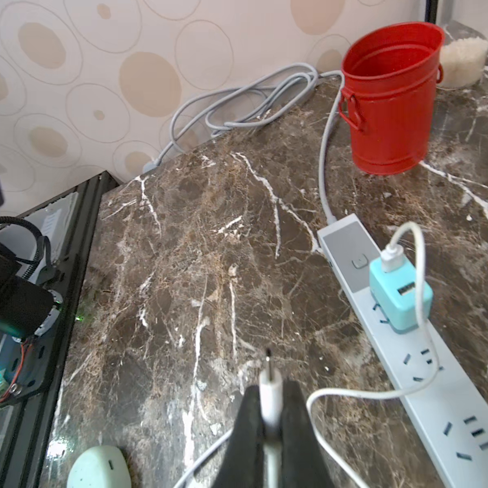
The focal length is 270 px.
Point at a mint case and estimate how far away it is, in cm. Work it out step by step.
Position in the image: (99, 467)
Edge pixels: (72, 466), (127, 466)
Span in pixels = 127 - 72 = 55 px
Physical span ≈ 4.5 cm
Distance = focal length * physical span / span in pixels = 270 * 4.5 / 55 = 22.1 cm
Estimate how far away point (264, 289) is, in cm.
30.3
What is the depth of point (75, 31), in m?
0.43
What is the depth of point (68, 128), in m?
0.51
